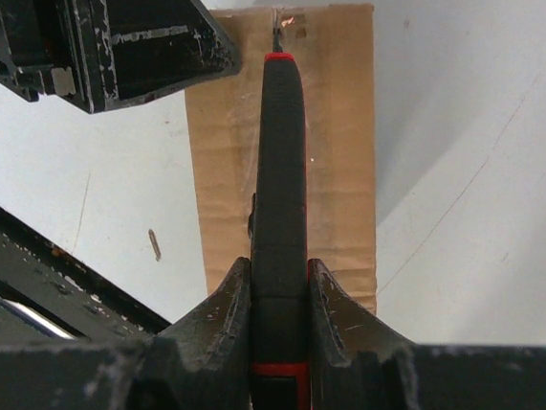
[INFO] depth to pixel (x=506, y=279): 35.5 cm
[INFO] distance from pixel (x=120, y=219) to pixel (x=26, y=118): 11.1 cm
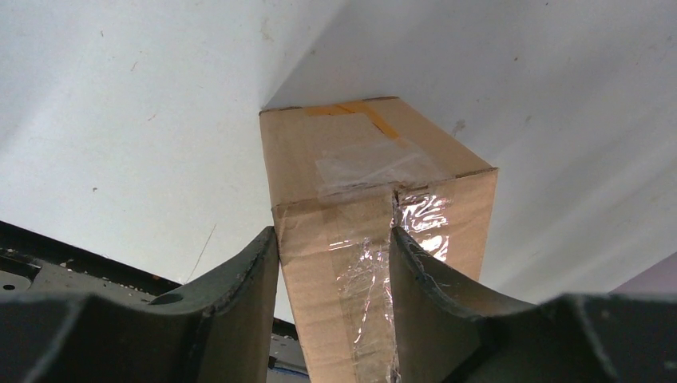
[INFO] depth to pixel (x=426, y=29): 22.3 cm
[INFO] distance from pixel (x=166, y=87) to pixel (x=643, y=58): 38.2 cm
